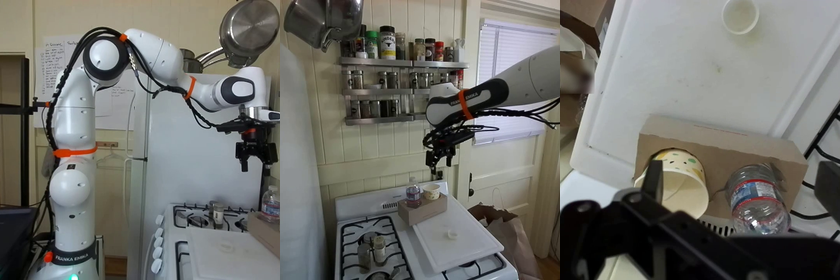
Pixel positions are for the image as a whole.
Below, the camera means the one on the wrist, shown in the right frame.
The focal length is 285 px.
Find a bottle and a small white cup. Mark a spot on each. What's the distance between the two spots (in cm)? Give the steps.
Bottle: at (758, 198), depth ≈ 31.0 cm
Small white cup: at (740, 16), depth ≈ 35.4 cm
Offset across the image ≈ 21.7 cm
Depth offset = 35.4 − 31.0 = 4.4 cm
Straight-line distance = √(offset across the image² + depth offset²) = √(21.7² + 4.4²) = 22.1 cm
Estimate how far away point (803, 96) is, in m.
0.399
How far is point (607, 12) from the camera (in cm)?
53.3
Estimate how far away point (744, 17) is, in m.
0.355
